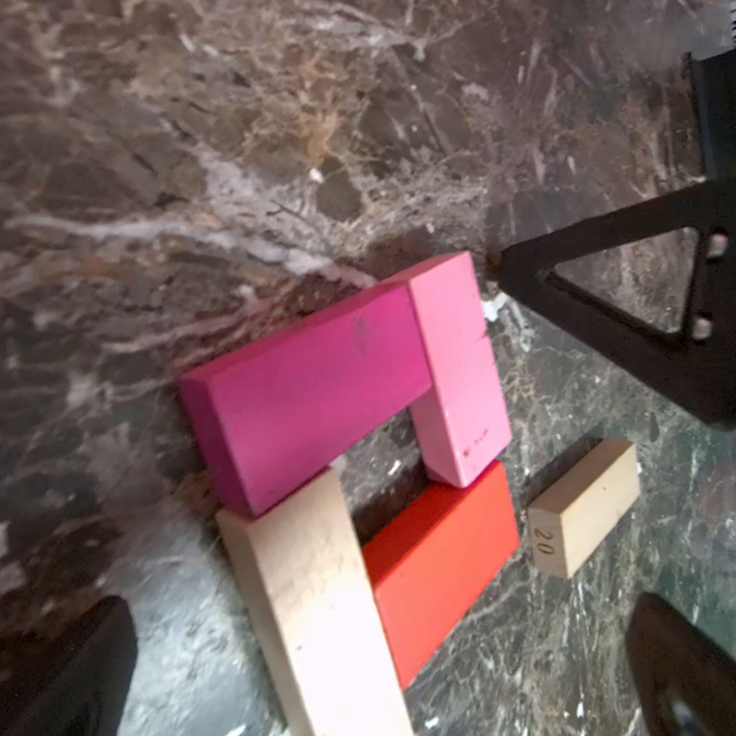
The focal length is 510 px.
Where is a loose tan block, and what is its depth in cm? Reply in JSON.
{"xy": [584, 505], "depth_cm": 20.2}
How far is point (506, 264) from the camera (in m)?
0.173
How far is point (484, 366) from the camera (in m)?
0.157
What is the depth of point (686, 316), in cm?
14.5
